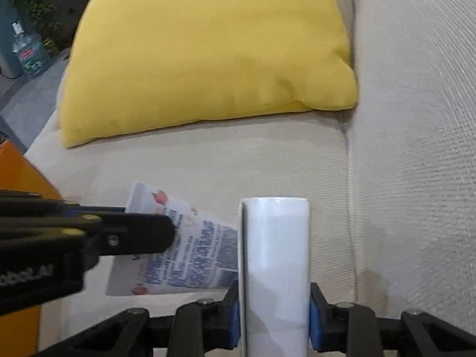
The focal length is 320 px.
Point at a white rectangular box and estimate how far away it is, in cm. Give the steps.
Location: (274, 268)
Endpoints: (241, 284), (310, 284)
Apparent size = 310 − 241 = 69 px
Physical size ≈ 2.5 cm
Depth = focal length × physical size / apparent size = 320 × 2.5 / 69 = 11.6 cm
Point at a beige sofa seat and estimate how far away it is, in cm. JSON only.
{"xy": [238, 166], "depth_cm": 30.9}
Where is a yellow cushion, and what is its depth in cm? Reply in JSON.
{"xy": [214, 35], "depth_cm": 30.2}
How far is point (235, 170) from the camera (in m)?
0.306
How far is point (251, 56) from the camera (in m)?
0.299
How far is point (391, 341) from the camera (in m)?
0.085
